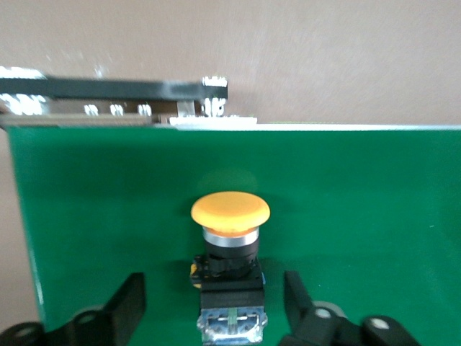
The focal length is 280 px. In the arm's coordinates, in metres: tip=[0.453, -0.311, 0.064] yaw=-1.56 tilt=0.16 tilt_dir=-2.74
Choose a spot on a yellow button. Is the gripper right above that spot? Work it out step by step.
Yellow button: at (230, 238)
Spot straight below the gripper: (215, 281)
Error right in the image ≈ 0.009 m
Error up in the image ≈ 0.036 m
Image right, in the arm's axes = (cos(yaw), sin(yaw)) = (cos(-1.56), sin(-1.56)) = (0.011, -1.000)
Image up, in the arm's axes = (-sin(yaw), cos(yaw)) = (1.000, 0.011)
Move = error right × image right + error up × image up = 0.009 × (0.011, -1.000) + 0.036 × (1.000, 0.011) = (0.036, -0.009) m
New position = tip + move = (0.453, -0.311) + (0.036, -0.009) = (0.489, -0.320) m
Distance to move = √(0.036² + (-0.009)²) = 0.037 m
Lined up (within 0.02 m)? 0.037 ≥ 0.02, so no
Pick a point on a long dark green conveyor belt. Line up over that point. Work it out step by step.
Long dark green conveyor belt: at (360, 202)
Spot straight below the gripper: (215, 281)
Error right in the image ≈ 0.086 m
Error up in the image ≈ 0.044 m
Image right, in the arm's axes = (cos(yaw), sin(yaw)) = (cos(-1.56), sin(-1.56)) = (0.011, -1.000)
Image up, in the arm's axes = (-sin(yaw), cos(yaw)) = (1.000, 0.011)
Move = error right × image right + error up × image up = 0.086 × (0.011, -1.000) + 0.044 × (1.000, 0.011) = (0.045, -0.086) m
New position = tip + move = (0.453, -0.311) + (0.045, -0.086) = (0.498, -0.397) m
Distance to move = √(0.045² + (-0.086)²) = 0.097 m
Already lined up (within 0.02 m)? 0.097 ≥ 0.02, so no
